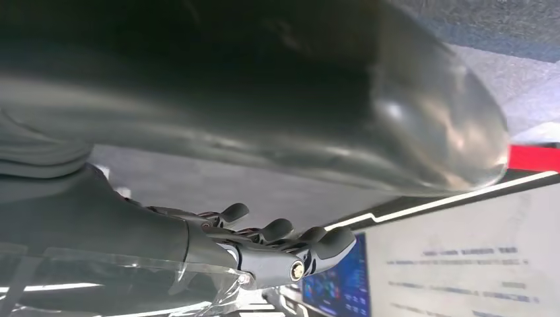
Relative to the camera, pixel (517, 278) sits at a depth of 264.3 centimeters.
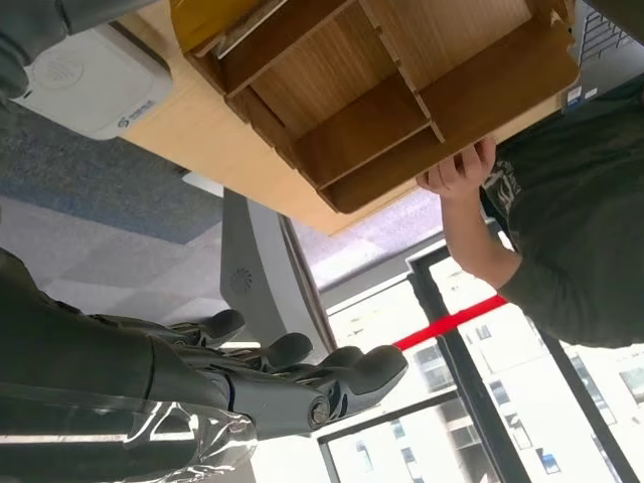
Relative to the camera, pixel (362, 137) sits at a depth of 33.9 centimeters.
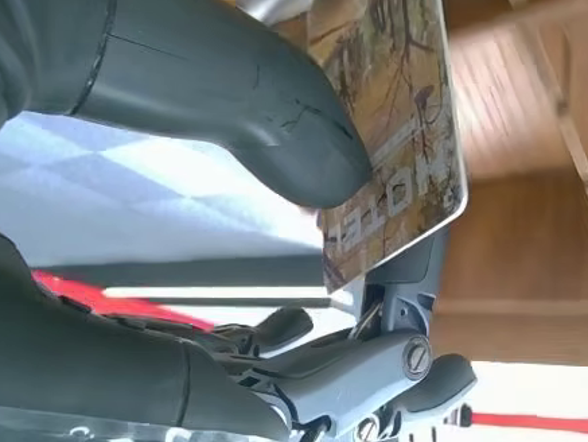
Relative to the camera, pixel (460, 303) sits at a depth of 24.5 centimeters.
